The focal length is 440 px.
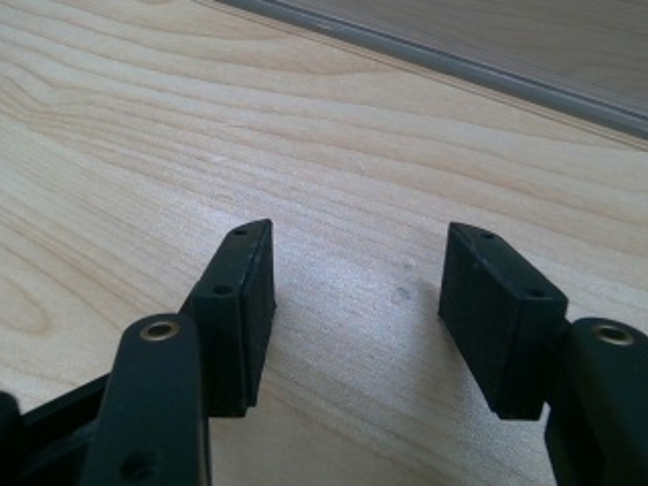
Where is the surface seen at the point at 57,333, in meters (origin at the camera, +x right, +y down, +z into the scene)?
(-0.066, 0.022, 0.109)

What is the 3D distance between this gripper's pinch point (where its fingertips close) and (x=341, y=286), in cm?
0.8

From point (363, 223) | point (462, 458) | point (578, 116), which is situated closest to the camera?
point (462, 458)

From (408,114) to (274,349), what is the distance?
0.088m

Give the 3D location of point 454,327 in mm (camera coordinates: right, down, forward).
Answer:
(29, 18, 97)

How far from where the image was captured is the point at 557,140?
0.464 ft

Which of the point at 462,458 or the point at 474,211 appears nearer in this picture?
the point at 462,458

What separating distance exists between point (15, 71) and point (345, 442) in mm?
165

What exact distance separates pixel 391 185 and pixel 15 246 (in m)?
0.108

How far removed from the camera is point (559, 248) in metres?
0.123

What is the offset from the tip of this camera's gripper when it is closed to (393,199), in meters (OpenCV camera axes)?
(0.012, -0.019, 0.017)

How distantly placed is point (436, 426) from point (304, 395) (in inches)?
1.21

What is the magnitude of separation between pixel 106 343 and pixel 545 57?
0.560ft

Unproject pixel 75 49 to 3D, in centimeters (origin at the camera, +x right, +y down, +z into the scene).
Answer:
(-9.1, -7.1, 16.0)

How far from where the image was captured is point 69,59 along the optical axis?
0.157 metres

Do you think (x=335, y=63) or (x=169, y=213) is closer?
(x=169, y=213)

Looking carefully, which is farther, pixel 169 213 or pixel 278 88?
pixel 278 88

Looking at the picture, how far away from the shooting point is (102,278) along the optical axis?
116 mm

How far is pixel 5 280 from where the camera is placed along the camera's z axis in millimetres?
115

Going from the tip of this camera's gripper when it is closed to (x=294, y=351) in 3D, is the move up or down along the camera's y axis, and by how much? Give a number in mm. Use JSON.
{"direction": "down", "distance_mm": 20}

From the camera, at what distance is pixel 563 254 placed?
0.400ft

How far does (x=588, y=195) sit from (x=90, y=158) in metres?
0.152

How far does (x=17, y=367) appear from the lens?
104 mm

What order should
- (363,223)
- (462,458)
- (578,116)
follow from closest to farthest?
(462,458) < (363,223) < (578,116)

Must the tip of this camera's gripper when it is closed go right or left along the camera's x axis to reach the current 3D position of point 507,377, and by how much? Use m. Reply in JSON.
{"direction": "right", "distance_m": 0.022}

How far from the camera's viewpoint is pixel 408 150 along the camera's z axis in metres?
0.139

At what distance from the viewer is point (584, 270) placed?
120mm
